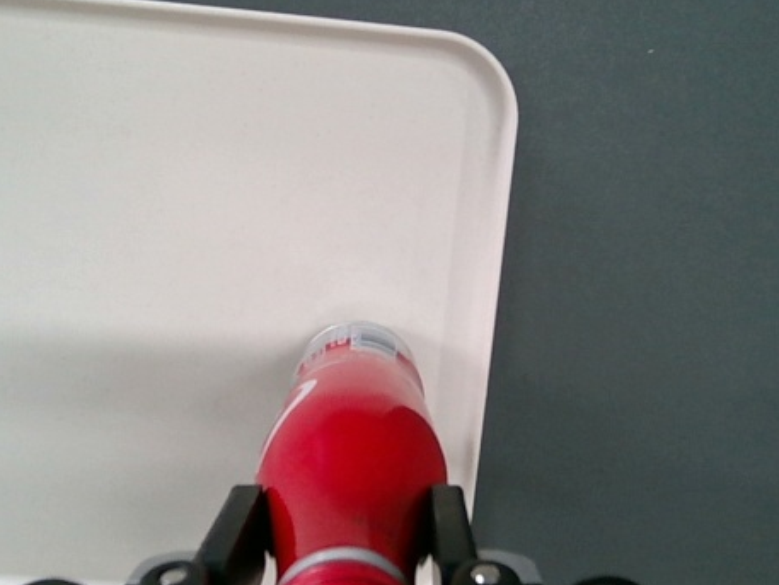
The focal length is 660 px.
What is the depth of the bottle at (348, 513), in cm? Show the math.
Physical size ≈ 3.1 cm
Edge pixels: (269, 512), (422, 515)
Apparent size = √((422 - 269)² + (515 - 512)²) = 153 px
Distance = focal length · physical size / apparent size = 660 · 3.1 / 153 = 13.4 cm
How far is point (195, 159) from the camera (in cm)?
27.4
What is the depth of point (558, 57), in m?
0.278
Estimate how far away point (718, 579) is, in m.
0.313
